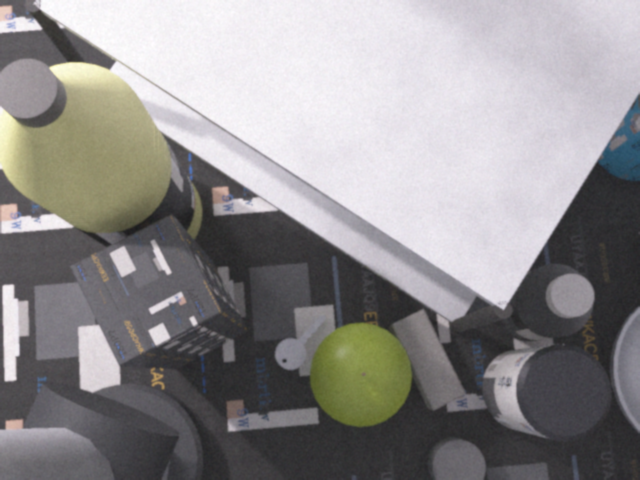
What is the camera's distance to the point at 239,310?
69.0 centimetres

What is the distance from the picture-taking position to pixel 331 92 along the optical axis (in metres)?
0.54

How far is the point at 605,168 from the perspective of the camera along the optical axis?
706mm

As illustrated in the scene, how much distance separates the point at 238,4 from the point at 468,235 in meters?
0.22

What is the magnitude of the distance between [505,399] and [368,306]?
5.76 inches

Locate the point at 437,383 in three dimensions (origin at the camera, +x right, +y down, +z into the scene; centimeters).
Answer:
(9.3, 11.4, 65.1)

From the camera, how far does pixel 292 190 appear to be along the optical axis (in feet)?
2.29

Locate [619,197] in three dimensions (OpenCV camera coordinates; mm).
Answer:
(259, -37, 710)

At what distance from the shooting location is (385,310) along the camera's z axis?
691 mm

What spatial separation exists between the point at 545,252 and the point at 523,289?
10.6 cm

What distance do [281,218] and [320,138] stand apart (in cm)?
17.7

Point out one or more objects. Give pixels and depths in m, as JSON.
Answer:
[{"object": "box", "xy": [158, 298], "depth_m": 0.485}]

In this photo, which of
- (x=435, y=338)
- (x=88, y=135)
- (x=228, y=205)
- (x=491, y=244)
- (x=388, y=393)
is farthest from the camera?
(x=228, y=205)

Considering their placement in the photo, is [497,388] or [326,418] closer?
[497,388]

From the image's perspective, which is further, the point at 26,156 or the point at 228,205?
the point at 228,205

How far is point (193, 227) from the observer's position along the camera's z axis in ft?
2.22

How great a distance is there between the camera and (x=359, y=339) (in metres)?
0.62

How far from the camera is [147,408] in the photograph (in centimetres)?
64.2
